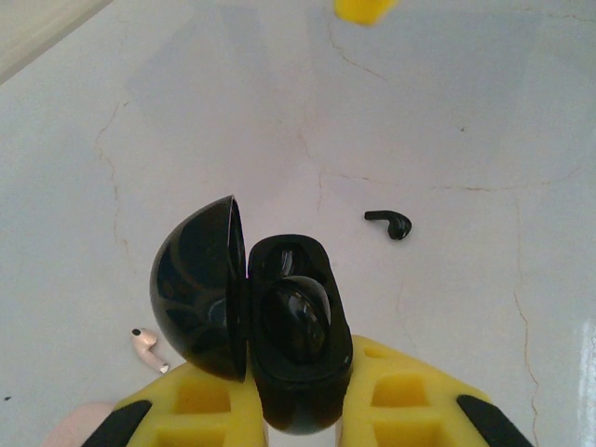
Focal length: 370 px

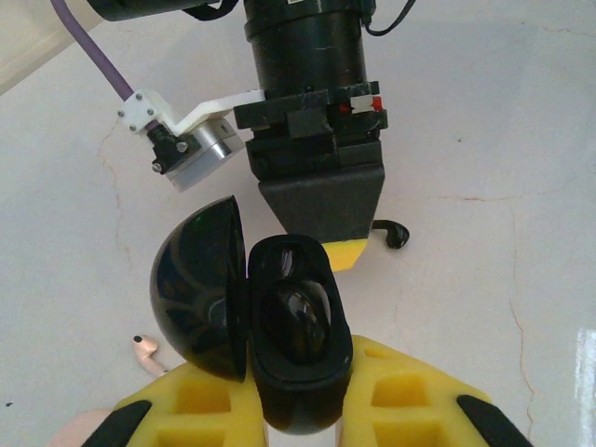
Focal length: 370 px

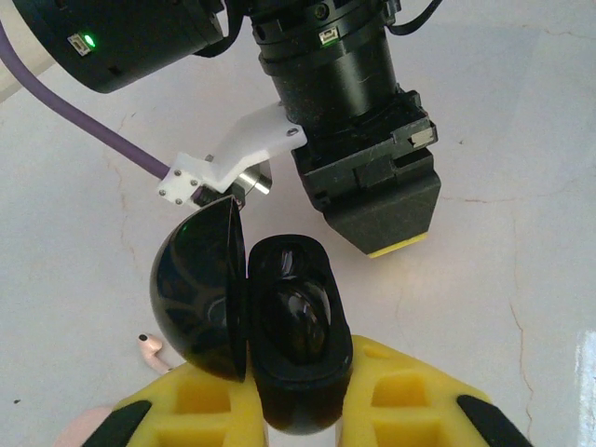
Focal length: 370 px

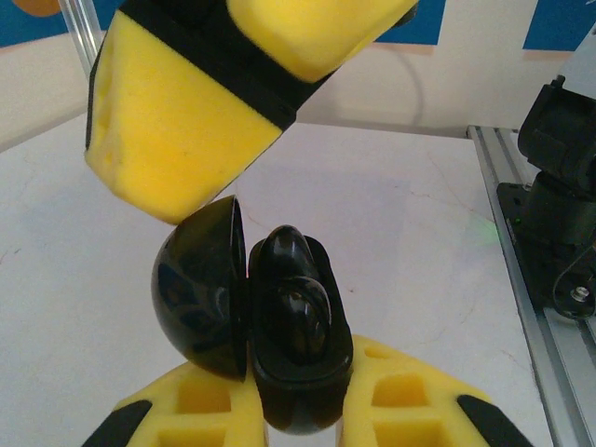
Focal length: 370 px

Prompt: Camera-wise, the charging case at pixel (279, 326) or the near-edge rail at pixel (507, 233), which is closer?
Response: That would be the charging case.

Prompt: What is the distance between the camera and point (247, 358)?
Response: 7.1 cm or so.

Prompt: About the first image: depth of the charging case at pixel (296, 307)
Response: The depth is 7.2 cm.

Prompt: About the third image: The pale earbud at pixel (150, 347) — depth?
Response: Depth: 22.2 cm.

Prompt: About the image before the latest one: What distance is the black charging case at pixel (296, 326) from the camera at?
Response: Roughly 6.9 cm from the viewpoint.

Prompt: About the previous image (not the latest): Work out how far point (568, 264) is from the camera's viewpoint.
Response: 21.9 cm.

